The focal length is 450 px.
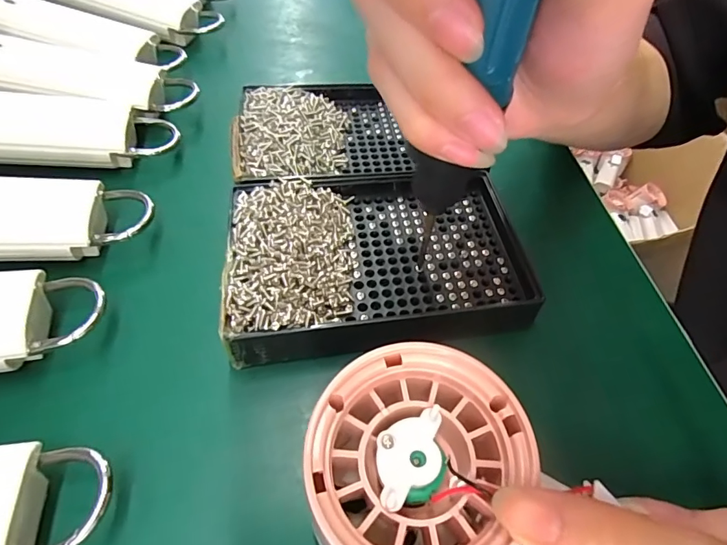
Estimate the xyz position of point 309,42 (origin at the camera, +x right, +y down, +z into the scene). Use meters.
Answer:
(-0.043, -0.186, 0.366)

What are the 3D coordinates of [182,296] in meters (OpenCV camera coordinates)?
(-0.084, 0.011, 0.218)

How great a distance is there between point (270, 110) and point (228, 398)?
0.160 metres

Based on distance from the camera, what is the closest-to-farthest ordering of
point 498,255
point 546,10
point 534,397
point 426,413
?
point 546,10
point 426,413
point 534,397
point 498,255

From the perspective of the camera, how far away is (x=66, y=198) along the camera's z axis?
0.228 m

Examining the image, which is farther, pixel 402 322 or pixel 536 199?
pixel 536 199

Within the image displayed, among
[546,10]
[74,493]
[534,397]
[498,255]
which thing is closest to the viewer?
[546,10]

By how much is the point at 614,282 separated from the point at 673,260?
0.106 metres

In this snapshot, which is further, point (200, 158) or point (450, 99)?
point (200, 158)

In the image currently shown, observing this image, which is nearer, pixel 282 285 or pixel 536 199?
pixel 282 285

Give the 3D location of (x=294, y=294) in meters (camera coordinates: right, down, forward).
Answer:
(-0.028, 0.009, 0.186)

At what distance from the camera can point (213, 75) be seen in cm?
32.7

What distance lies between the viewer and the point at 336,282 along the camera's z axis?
0.661ft

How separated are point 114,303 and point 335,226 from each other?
10.4cm

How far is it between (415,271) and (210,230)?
11.3cm

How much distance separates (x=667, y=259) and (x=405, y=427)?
0.264m

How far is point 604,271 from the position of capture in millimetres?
232

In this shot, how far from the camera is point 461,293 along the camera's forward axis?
20.4 centimetres

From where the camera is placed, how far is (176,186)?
26.5cm

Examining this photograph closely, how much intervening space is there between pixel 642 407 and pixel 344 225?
6.26 inches

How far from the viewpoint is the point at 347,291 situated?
0.662 ft

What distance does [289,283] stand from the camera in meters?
0.189

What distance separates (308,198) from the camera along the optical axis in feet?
0.734
